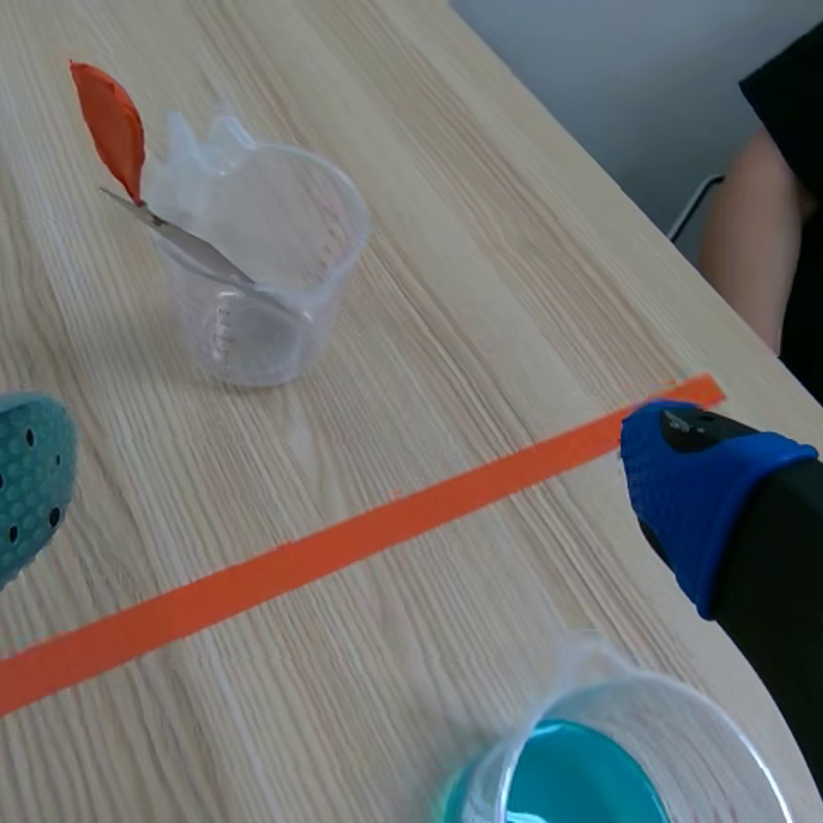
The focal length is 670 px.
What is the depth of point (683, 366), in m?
0.412
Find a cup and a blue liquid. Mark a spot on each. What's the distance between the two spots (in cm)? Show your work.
Cup: at (288, 218), depth: about 33.2 cm
Blue liquid: at (575, 775), depth: about 24.9 cm
Offset across the image: about 26.2 cm
Depth offset = 33.2 - 24.9 = 8.3 cm
Straight-line distance = sqrt(offset across the image^2 + depth offset^2) = sqrt(26.2^2 + 8.3^2) = 27.5 cm
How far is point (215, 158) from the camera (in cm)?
30.7
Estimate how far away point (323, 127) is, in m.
0.464
